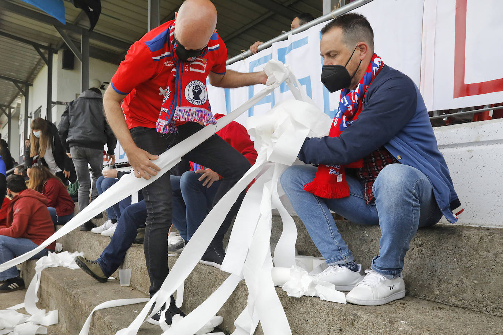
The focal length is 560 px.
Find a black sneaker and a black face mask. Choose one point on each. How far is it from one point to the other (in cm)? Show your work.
Black sneaker: at (167, 314), depth ≈ 274.1 cm
Black face mask: at (337, 76), depth ≈ 276.4 cm
Difference in the image plane ≈ 143.4 cm
Depth difference = 276.4 - 274.1 = 2.3 cm
Total distance = sqrt(difference in the image plane^2 + depth difference^2) = sqrt(143.4^2 + 2.3^2) = 143.4 cm
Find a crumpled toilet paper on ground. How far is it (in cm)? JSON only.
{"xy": [310, 286], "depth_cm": 239.2}
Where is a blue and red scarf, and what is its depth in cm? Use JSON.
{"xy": [341, 122], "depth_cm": 275.4}
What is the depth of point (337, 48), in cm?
276.4
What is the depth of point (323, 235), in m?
2.607
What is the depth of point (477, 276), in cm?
231.2
